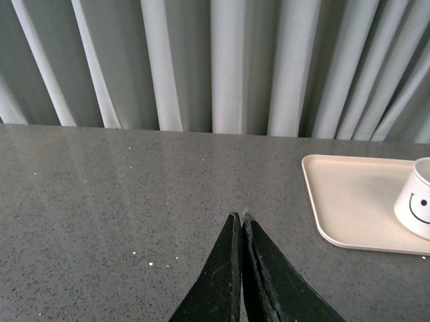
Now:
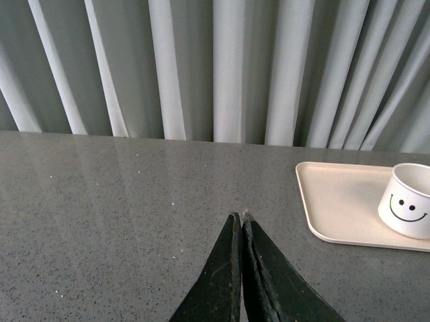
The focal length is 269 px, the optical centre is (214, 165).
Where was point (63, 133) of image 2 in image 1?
[50, 125]
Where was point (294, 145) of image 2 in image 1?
[299, 136]
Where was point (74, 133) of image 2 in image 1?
[62, 124]
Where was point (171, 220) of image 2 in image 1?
[165, 222]
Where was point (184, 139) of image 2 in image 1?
[180, 130]
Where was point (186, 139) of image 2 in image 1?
[182, 130]
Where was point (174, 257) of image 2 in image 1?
[168, 266]
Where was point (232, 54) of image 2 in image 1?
[231, 35]
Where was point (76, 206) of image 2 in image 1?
[61, 207]
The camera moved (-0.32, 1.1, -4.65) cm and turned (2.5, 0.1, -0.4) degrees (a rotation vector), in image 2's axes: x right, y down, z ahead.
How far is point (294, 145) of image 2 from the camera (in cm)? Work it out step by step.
Same point in image 1: (299, 136)
Lens distortion: small
With the camera's turn undone = (299, 136) rotated by (-2.5, -0.1, 0.4) degrees = (298, 148)
Shift in x = 298 - 294 = 4 px, too small to triangulate
Depth ≈ 70.6 cm
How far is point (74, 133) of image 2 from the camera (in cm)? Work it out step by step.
Same point in image 1: (62, 124)
Lens distortion: small
With the camera's turn undone = (62, 124) rotated by (-2.5, -0.1, 0.4) degrees = (63, 135)
Shift in x = 63 - 74 = -11 px
Pixels from centre = 63 - 214 = -151 px
Depth = (focal length × move right - pixels from centre × move ahead) / shift = (269 × (-0.32) - (-151) × (-4.65)) / (-11) = (-86.08 - 702.15) / (-11) = -788.23 / (-11) = 71.7 cm
